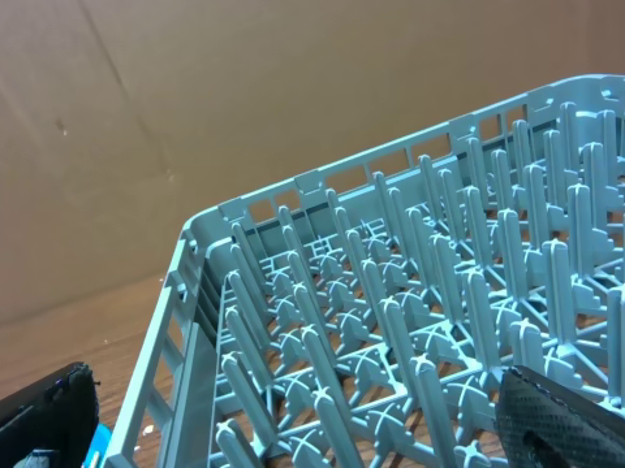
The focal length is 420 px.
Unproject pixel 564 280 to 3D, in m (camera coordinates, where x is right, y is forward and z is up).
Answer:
(0.156, 0.267, -0.029)

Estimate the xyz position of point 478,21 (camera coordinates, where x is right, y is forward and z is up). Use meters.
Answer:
(0.213, 0.547, 0.274)

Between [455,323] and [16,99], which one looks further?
[16,99]

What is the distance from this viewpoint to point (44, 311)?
658 mm

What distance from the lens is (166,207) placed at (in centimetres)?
60.9

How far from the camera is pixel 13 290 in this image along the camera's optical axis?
0.64 m

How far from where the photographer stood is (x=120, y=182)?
0.59 meters

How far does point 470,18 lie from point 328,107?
21.0 centimetres

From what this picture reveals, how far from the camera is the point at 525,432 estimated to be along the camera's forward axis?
8.6cm

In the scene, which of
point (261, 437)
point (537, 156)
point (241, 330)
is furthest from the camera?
point (537, 156)

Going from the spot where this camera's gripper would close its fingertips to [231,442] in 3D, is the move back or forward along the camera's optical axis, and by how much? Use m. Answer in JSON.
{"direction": "forward", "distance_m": 0.121}

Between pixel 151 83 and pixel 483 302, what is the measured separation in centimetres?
47.8

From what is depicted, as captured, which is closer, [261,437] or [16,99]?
[261,437]

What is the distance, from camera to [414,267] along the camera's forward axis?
1.437 ft

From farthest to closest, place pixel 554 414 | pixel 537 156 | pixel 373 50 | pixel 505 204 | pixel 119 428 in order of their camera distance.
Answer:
pixel 373 50
pixel 537 156
pixel 505 204
pixel 119 428
pixel 554 414

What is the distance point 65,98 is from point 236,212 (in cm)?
27.9

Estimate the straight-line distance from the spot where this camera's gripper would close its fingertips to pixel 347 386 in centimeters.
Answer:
25.0

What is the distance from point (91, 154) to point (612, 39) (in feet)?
2.36

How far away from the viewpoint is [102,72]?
0.52 m

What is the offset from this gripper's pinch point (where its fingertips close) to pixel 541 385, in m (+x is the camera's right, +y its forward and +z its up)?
(0.048, -0.013, 0.005)

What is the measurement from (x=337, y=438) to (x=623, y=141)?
0.44 meters

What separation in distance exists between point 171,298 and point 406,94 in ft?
1.36

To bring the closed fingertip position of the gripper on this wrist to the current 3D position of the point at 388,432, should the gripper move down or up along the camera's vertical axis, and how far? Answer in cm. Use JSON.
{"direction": "down", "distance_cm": 9.0}

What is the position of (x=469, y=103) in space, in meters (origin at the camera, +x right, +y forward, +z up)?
(0.216, 0.590, 0.181)

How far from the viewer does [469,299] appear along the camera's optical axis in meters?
0.27

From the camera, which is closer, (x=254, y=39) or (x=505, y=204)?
(x=505, y=204)

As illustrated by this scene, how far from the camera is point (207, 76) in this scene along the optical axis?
1.771 feet
